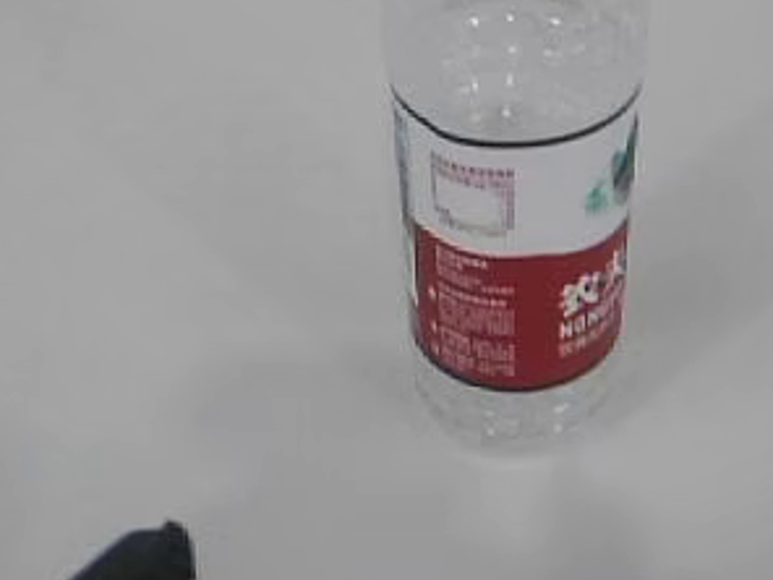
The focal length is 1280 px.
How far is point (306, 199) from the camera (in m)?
0.470
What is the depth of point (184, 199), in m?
0.471
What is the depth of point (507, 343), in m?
0.344
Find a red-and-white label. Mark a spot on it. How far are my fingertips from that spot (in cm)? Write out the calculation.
Where the fingertips would meet: at (517, 578), depth ≈ 12.1 cm
Red-and-white label: at (513, 223), depth ≈ 31.1 cm
Ahead = object depth - fingertip depth = 31.1 - 12.1 = 19.0 cm
Right of the fingertips ≈ -0.3 cm
Down from the fingertips ≈ -4.6 cm
Distance = sqrt(ahead^2 + right^2 + down^2) = sqrt(19.0^2 + (-0.3)^2 + (-4.6)^2) = 19.6 cm
